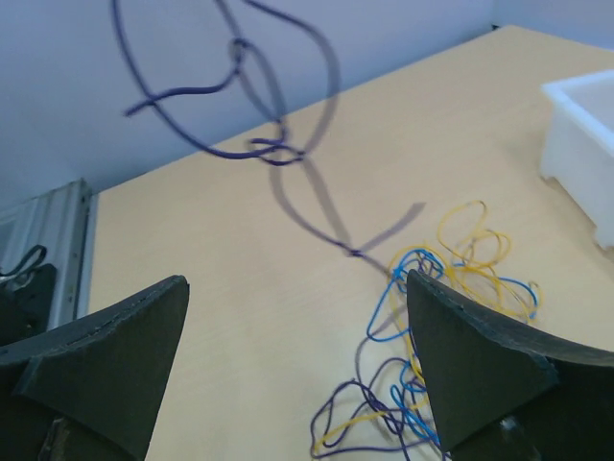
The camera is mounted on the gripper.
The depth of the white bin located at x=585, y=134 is 28.2 centimeters.
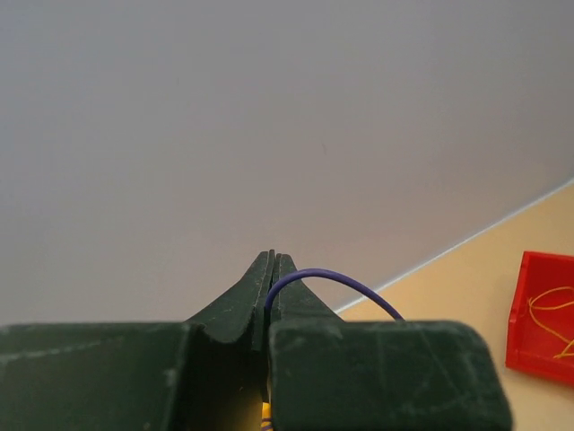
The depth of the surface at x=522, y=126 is 63.1 centimeters.
